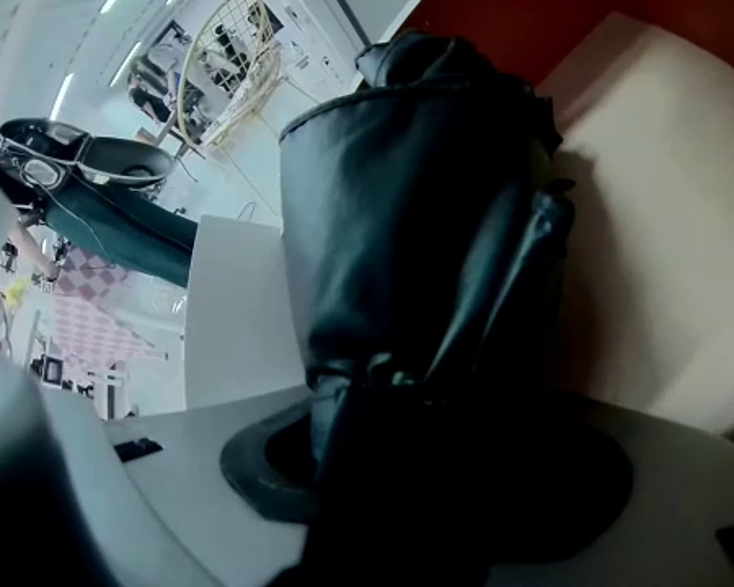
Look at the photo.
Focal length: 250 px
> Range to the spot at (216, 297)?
The depth is 13.4 cm.
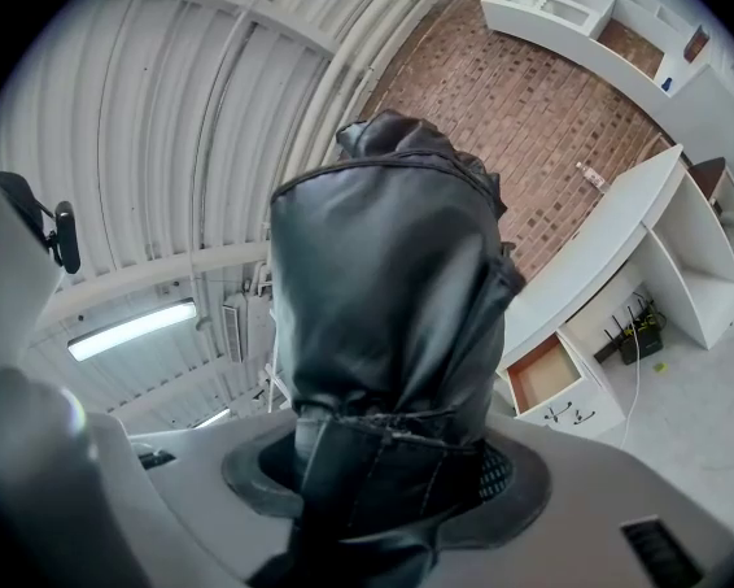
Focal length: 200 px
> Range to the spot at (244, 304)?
The depth is 218.1 cm.
